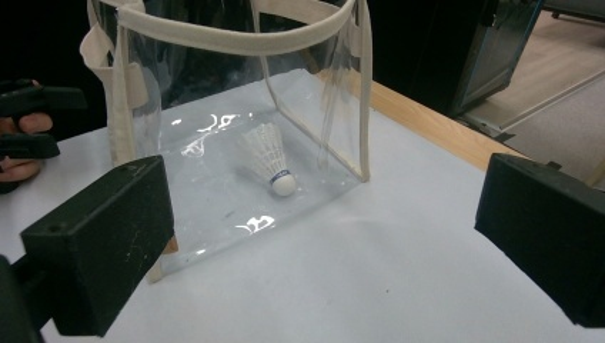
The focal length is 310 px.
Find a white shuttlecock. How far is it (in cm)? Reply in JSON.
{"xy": [274, 169], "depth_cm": 36.7}
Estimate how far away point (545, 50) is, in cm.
237.4
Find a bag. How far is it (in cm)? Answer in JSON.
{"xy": [236, 77], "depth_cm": 46.4}
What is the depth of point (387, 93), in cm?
56.2
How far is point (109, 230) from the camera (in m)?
0.064
